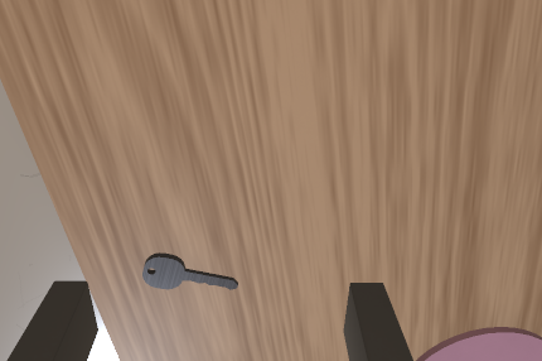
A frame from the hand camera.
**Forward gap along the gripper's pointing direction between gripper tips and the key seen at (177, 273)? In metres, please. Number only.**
0.08

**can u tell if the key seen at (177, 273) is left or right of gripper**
left

